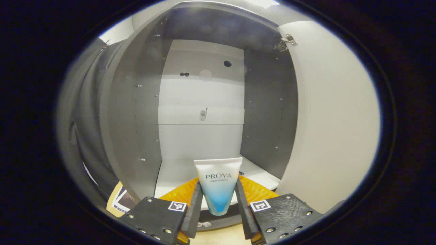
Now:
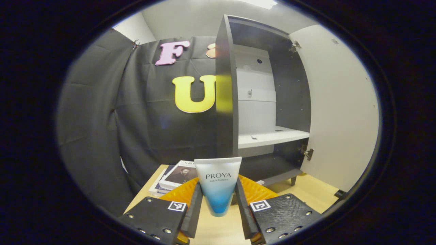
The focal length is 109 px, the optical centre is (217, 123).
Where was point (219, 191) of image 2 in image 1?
moved
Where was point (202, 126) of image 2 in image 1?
hidden
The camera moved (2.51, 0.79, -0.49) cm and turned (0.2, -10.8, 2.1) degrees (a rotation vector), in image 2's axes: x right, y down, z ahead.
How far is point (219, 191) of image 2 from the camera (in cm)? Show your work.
Match in image 1: it moved, so can't triangulate
Estimated depth ≈ 9.0 cm
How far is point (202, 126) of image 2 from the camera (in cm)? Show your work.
Match in image 1: hidden, so can't triangulate
Estimated depth ≈ 66.1 cm
